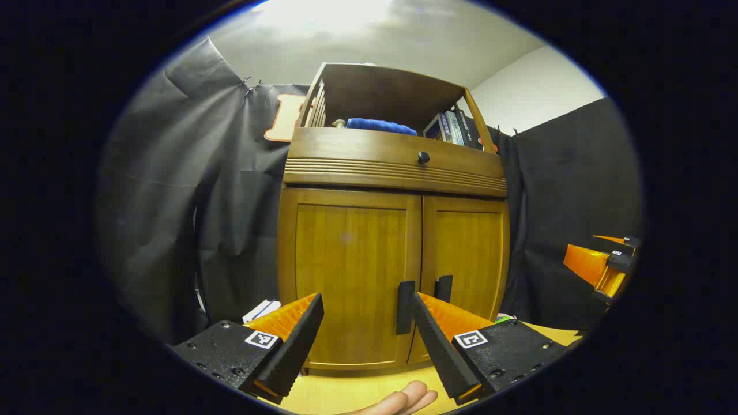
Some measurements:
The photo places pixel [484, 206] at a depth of 37.7 centimetres.
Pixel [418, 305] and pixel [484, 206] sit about 36.0 centimetres from each other.
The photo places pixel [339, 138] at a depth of 34.5 centimetres.
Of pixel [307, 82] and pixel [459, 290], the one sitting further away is pixel [307, 82].
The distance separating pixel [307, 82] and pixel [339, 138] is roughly 83.8 centimetres.
